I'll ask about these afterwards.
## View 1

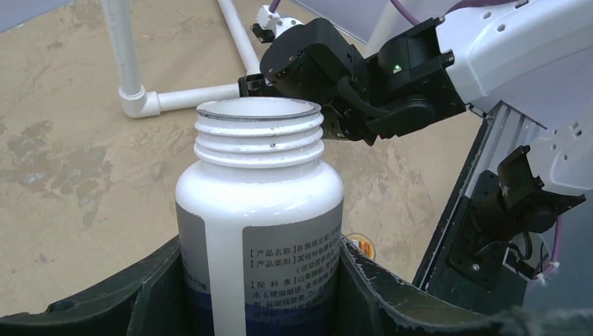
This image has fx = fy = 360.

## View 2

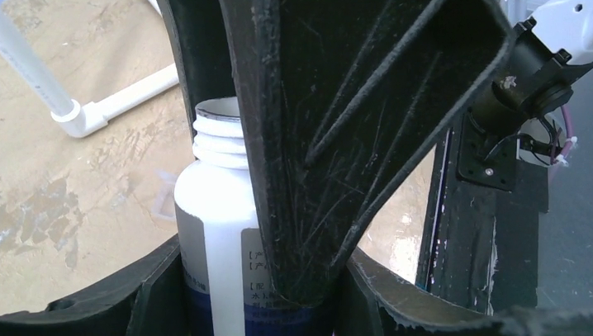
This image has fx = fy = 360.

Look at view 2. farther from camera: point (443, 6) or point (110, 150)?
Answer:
Point (110, 150).
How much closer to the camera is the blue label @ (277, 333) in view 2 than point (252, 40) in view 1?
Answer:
55.0 cm.
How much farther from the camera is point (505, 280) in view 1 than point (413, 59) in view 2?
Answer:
41.3 cm.
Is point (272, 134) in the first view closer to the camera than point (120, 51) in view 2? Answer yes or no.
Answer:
Yes.
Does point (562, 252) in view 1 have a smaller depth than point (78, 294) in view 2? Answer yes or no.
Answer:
No.
